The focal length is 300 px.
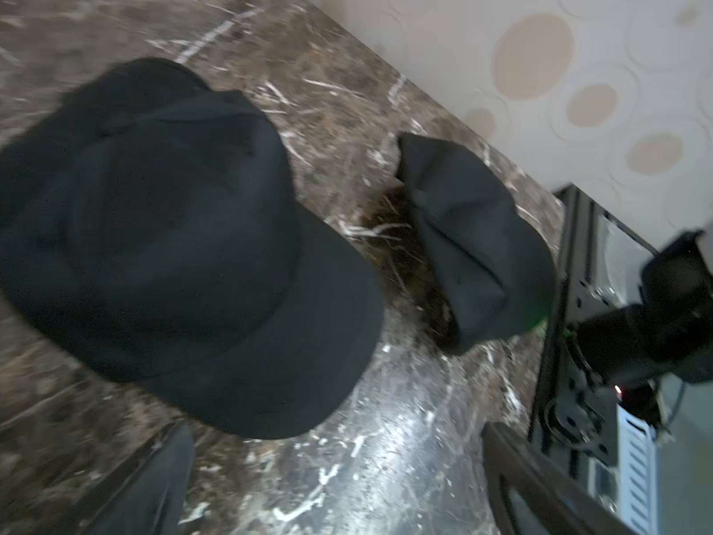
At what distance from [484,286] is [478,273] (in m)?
0.010

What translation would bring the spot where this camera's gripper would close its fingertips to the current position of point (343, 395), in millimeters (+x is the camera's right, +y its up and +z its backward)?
(-3, -35, -118)

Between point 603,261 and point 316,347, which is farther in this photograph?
point 603,261

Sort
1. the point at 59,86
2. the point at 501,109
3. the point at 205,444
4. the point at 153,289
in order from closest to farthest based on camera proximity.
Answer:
the point at 153,289, the point at 205,444, the point at 59,86, the point at 501,109

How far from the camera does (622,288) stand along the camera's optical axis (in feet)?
1.447

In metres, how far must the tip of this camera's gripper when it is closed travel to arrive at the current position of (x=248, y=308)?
0.108

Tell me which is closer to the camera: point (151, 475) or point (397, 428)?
point (151, 475)

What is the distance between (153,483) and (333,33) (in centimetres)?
57.7

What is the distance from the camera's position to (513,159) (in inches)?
22.34

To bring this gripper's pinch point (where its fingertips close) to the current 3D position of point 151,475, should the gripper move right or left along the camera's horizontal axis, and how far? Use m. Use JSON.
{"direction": "left", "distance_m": 0.044}

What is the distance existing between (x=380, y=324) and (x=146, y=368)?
0.566 ft

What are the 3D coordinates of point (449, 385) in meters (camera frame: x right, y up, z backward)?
(0.080, -0.097, -0.268)

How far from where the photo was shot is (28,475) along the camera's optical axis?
14.3 centimetres

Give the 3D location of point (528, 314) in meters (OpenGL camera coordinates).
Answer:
(0.153, -0.039, -0.282)

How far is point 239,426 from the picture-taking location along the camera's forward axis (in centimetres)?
18.6

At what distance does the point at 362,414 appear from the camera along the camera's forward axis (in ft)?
0.743

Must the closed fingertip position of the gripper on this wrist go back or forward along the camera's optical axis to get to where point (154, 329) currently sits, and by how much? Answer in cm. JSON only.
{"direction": "forward", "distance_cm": 5.4}

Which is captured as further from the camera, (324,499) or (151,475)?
(324,499)

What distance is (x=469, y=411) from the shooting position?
265mm

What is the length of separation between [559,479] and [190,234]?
159mm

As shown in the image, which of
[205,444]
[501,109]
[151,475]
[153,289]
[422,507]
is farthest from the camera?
[501,109]

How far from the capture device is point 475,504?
0.757ft

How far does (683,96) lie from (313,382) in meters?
0.587

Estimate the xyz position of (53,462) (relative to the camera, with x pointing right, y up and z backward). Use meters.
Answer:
(-0.163, -0.098, -0.149)

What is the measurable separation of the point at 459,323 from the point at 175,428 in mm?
201

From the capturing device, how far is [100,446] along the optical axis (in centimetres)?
15.9

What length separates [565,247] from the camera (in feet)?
1.446
